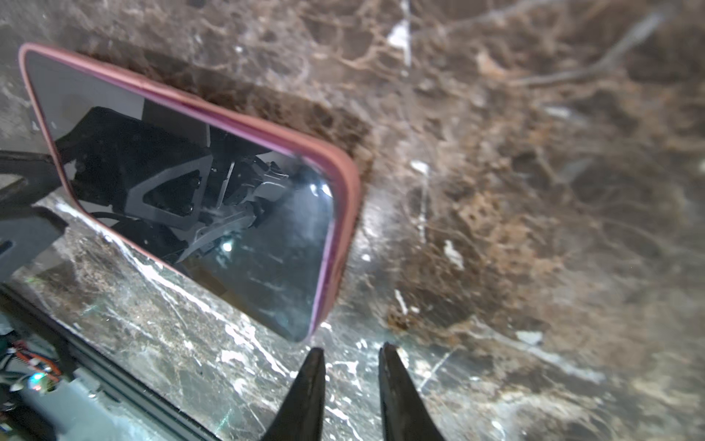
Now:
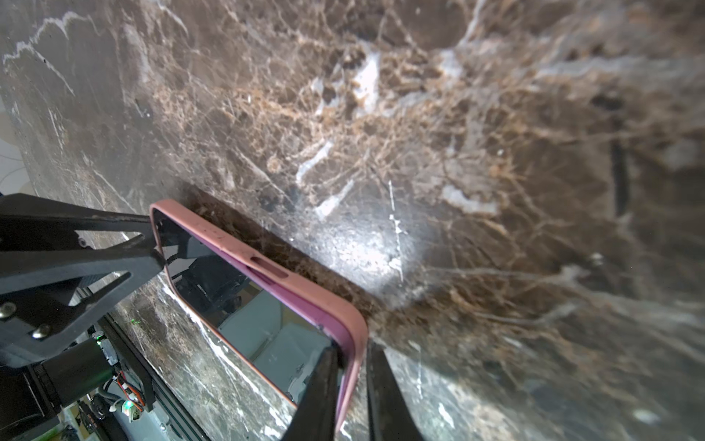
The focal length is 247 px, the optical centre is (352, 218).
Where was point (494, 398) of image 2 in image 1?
[520, 207]
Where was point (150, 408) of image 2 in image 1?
[71, 377]
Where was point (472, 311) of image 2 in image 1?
[506, 81]
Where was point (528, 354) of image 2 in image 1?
[577, 124]
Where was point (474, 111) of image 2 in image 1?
out of view
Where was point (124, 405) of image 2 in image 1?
[31, 380]
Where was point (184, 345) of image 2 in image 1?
[102, 280]
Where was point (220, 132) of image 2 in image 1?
out of view
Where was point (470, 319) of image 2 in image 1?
[502, 95]
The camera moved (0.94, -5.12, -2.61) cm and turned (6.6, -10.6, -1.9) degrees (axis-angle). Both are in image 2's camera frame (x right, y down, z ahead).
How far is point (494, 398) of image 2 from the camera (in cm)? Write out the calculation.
In image 1: (520, 207)
Lens distortion: small, but non-square pixels can throw off triangulation
Depth ≈ 8.4 cm
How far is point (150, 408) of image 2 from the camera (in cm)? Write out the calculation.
In image 1: (71, 377)
Lens distortion: small, but non-square pixels can throw off triangulation
Depth ≈ 33.2 cm
